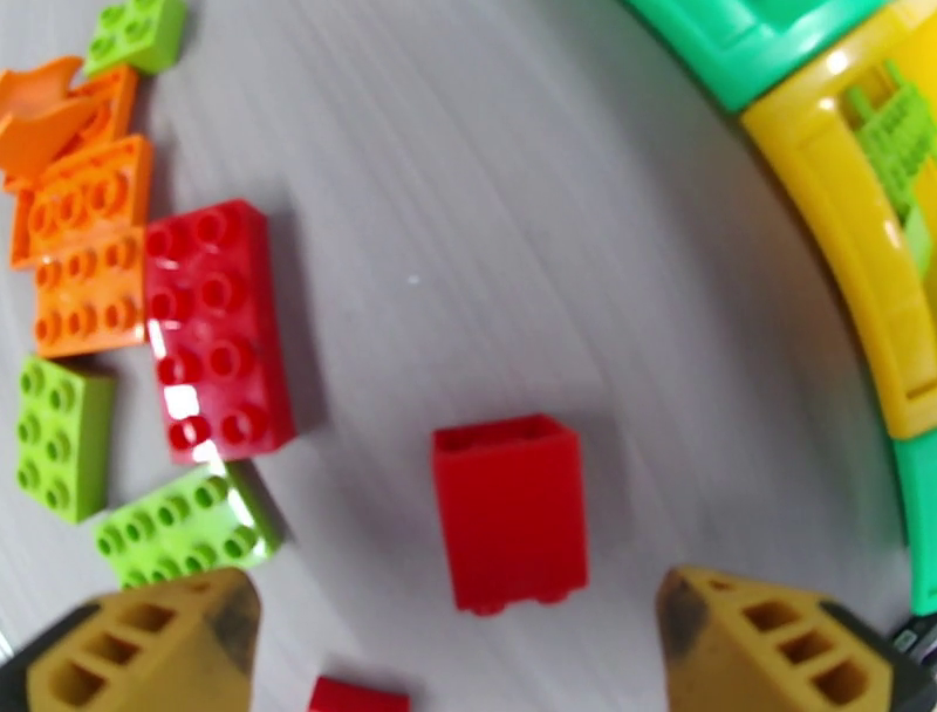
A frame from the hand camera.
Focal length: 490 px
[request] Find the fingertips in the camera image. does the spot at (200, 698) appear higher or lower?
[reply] lower
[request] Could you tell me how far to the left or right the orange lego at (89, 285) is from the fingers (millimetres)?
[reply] left 109
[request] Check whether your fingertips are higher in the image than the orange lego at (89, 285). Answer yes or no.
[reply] no
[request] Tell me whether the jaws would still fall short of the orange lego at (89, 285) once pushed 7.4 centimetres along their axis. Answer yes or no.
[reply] no
